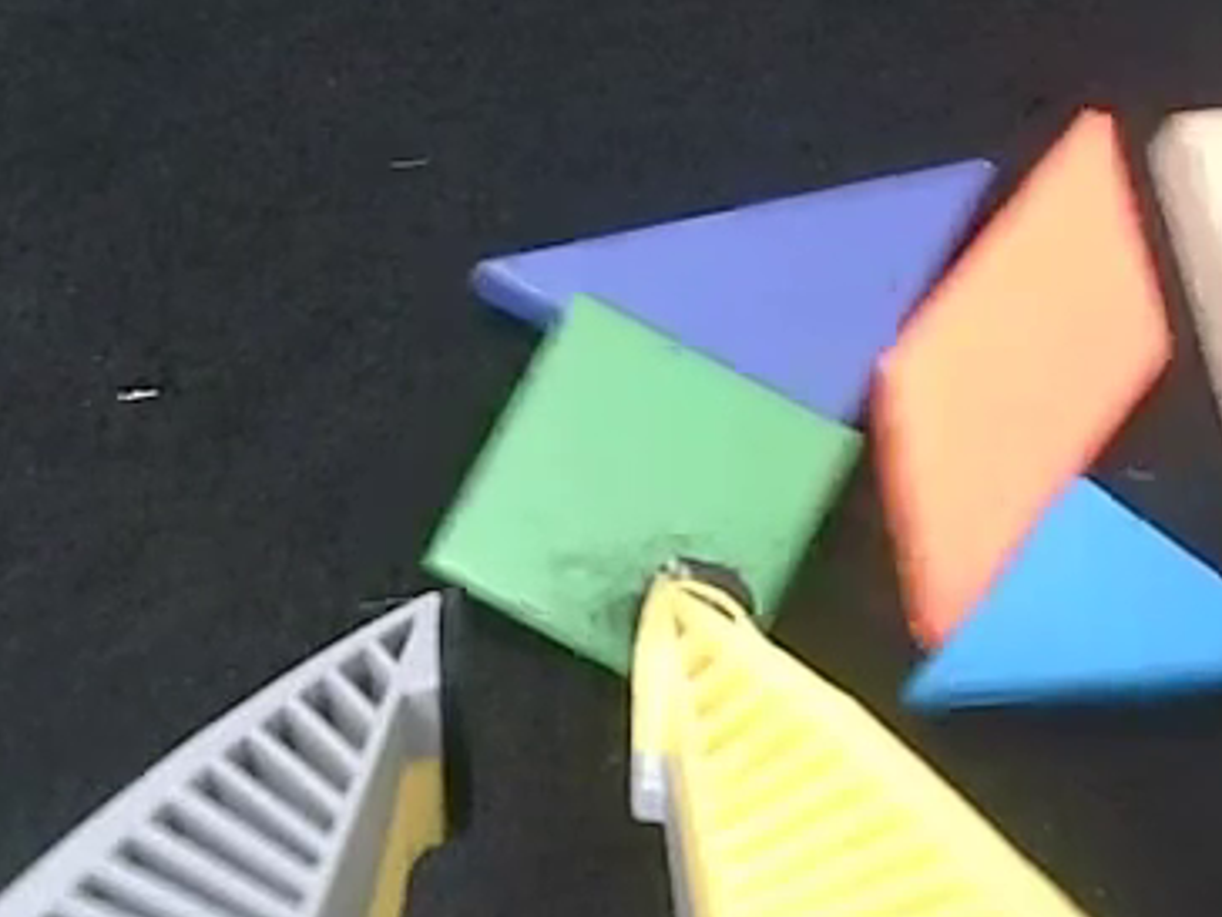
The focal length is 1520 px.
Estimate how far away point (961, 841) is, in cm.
9.9
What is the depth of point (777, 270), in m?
0.18
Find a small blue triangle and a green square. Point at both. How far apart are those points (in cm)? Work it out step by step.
Small blue triangle: at (1099, 616), depth: about 16.5 cm
Green square: at (629, 458), depth: about 16.3 cm
Gap in the image plane: about 5.4 cm
Depth gap = 16.5 - 16.3 = 0.2 cm
Straight-line distance = sqrt(gap in the image plane^2 + depth gap^2) = sqrt(5.4^2 + 0.2^2) = 5.4 cm
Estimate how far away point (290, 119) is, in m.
0.19
